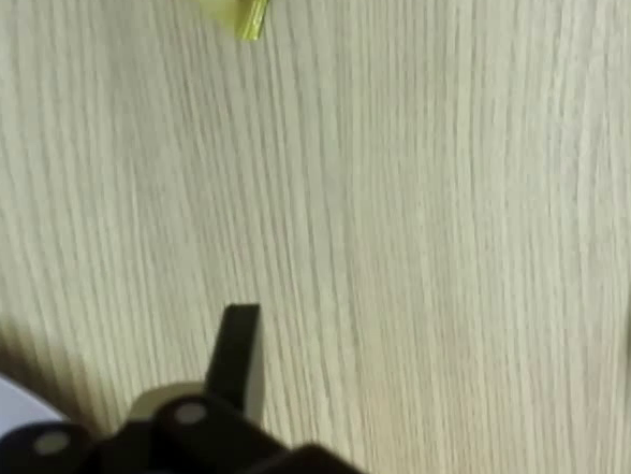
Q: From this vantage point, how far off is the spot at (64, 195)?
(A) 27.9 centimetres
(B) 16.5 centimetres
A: (A)
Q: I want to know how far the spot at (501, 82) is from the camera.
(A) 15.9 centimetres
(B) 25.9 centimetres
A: (B)
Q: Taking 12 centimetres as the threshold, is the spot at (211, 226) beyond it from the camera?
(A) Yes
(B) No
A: (A)
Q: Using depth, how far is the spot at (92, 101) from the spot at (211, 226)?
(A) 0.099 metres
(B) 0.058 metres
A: (B)
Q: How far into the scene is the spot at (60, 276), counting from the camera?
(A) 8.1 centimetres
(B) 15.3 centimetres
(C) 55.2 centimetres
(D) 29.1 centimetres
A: (D)
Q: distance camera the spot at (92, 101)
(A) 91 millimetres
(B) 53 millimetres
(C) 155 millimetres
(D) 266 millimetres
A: (D)
